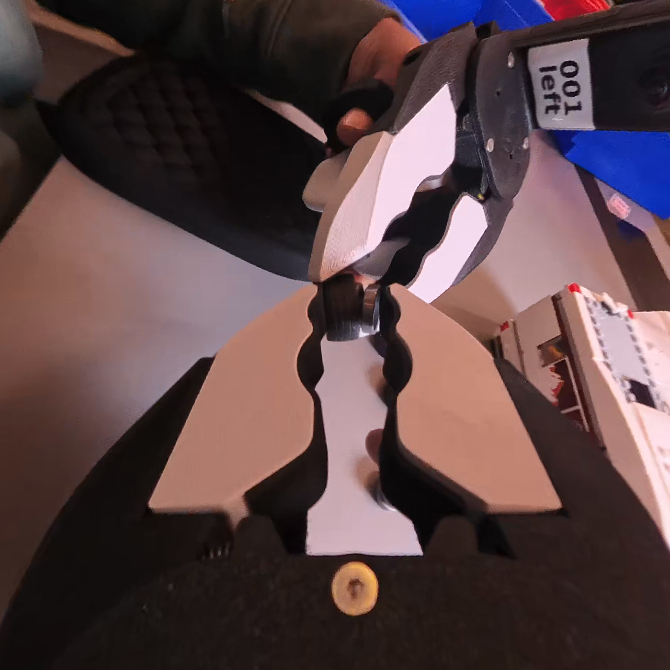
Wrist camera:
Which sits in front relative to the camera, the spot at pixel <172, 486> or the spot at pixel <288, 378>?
The spot at pixel <172, 486>
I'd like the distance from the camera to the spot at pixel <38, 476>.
Approx. 151 mm
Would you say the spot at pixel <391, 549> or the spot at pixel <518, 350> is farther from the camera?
The spot at pixel <518, 350>
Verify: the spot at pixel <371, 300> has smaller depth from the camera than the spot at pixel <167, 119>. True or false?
True
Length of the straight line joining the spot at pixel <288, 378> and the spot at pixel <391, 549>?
Approx. 146 mm
